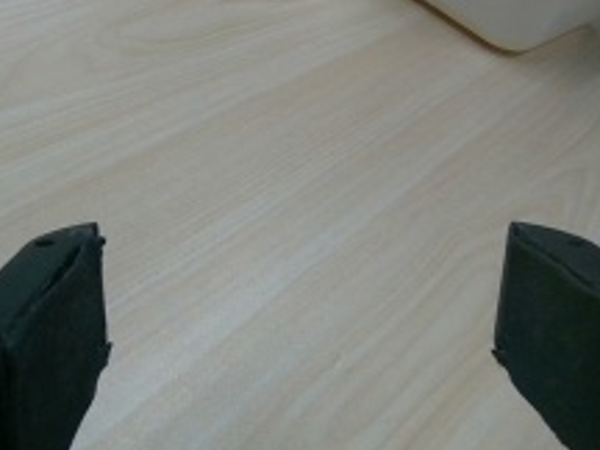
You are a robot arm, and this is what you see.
What's the depth to pixel (493, 43)? In millimetres, please.
363
What's the depth to pixel (56, 184)? In millimetres, please.
212
What's the depth to pixel (56, 98)? In millimetres, please.
242
What's the depth to pixel (412, 276)? In millimetres, please.
229
What's the depth to pixel (359, 326)? In millimetres, please.
207
